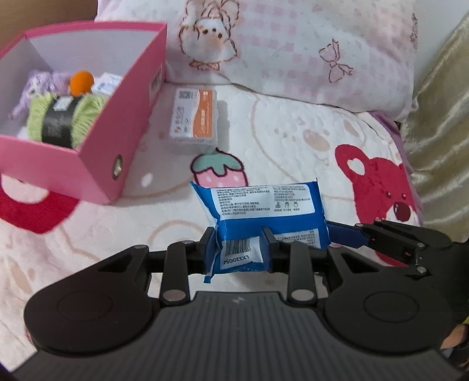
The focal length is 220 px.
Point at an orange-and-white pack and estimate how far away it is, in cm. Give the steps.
Pixel: (193, 118)
Endpoints: (171, 112), (217, 119)
Size in pixels = √((217 − 171)² + (119 − 112)²) = 47 px
Physical size ≈ 5.5 cm
Depth = focal length × physical size ÷ size in pixels = 220 × 5.5 ÷ 47 = 25.7 cm
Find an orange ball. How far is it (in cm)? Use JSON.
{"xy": [81, 82], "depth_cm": 22.8}
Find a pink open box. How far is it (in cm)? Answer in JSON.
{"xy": [129, 117], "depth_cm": 19.0}
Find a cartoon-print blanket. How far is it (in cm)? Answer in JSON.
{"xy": [292, 152], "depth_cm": 29.2}
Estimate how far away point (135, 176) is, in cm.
22.8
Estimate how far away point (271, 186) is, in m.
0.170
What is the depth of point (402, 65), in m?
0.297
